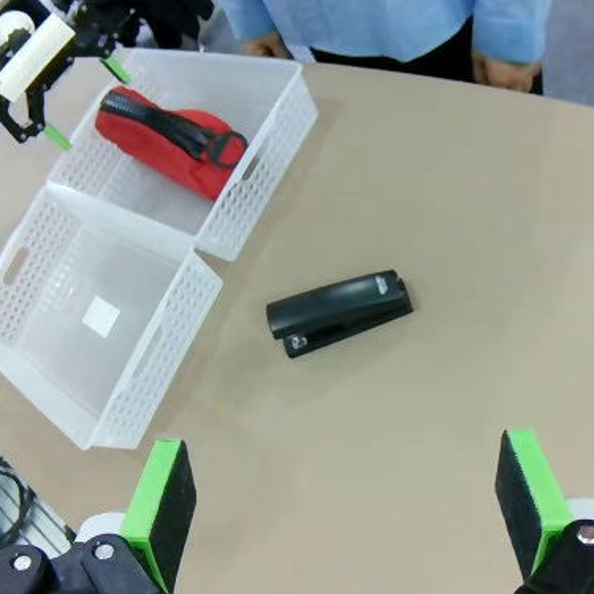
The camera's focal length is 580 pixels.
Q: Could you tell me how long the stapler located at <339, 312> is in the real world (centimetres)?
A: Estimated 11.5 centimetres.
